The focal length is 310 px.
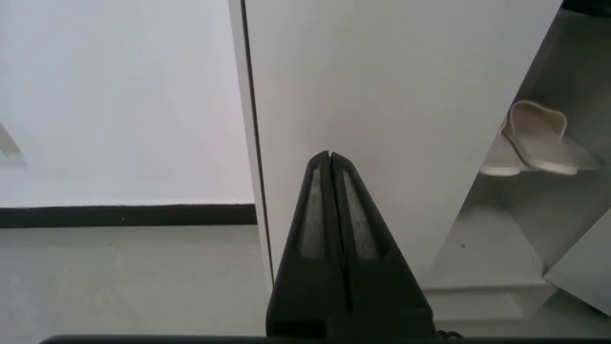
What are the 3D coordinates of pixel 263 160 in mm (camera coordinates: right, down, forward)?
(-40, -16, 318)

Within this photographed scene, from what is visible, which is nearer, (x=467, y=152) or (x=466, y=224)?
(x=467, y=152)

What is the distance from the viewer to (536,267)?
0.555 m

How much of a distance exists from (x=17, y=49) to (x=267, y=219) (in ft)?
1.718

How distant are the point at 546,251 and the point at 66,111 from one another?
3.019ft

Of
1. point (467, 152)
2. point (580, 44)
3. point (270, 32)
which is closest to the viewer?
point (270, 32)

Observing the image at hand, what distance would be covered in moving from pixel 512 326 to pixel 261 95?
685 mm

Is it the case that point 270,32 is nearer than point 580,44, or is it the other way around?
point 270,32

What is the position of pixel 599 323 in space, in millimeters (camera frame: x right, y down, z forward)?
(600, 299, 627)

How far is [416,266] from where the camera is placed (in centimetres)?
44.7

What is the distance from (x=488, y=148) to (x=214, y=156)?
51.2 centimetres

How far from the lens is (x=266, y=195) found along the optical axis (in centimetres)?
35.0

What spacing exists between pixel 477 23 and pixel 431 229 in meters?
0.250

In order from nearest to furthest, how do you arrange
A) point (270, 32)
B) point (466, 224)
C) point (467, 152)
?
point (270, 32) → point (467, 152) → point (466, 224)

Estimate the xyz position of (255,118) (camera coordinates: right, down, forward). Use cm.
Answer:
(-4.4, -5.3, 28.7)

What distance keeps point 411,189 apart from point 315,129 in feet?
0.458

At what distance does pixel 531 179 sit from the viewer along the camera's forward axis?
0.584 m

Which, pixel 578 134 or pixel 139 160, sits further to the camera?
pixel 139 160

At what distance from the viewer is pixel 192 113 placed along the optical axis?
0.596 meters

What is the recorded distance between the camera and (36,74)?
21.34 inches

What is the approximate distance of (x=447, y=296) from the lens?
0.644 m

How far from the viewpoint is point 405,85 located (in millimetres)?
272

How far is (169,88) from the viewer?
22.15 inches
